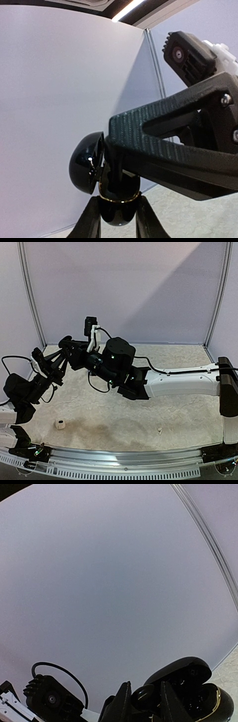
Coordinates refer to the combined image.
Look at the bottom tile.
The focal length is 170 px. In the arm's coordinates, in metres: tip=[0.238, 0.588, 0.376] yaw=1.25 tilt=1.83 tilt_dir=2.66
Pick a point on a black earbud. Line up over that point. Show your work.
Black earbud: pixel (142, 696)
Where the gripper would land: (145, 689)
Error right in the image ≈ -0.002 m
Error up in the image ≈ -0.008 m
Image right, in the arm's axes = (cos(yaw), sin(yaw)) = (cos(1.25), sin(1.25)) = (0.315, 0.949)
Image up, in the arm's axes = (-sin(yaw), cos(yaw)) = (-0.949, 0.315)
Move = error right × image right + error up × image up = -0.002 × (0.315, 0.949) + (-0.008) × (-0.949, 0.315) = (0.007, -0.004) m
Goal = tip + move = (0.238, 0.588) + (0.007, -0.004) = (0.245, 0.584) m
Distance to move = √(0.007² + (-0.004)²) = 0.008 m
Lined up to begin with (within 0.02 m)? 0.008 < 0.02, so yes
